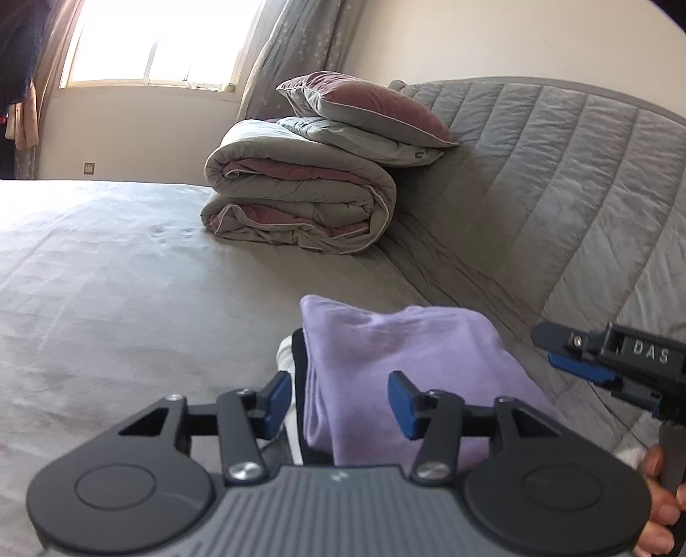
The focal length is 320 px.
Of the two, the grey bed at (107, 274) and the spot at (448, 72), which is closest to the camera? the grey bed at (107, 274)
Is the rolled grey-and-mauve duvet at (296, 205) at less than 40 centimeters from the camera? Yes or no? no
Would the spot at (240, 208) be farther from the viewpoint than the quilted grey headboard at (556, 172)? Yes or no? yes
For this photo, is the spot at (155, 147) or the spot at (523, 157) closer to the camera? the spot at (523, 157)
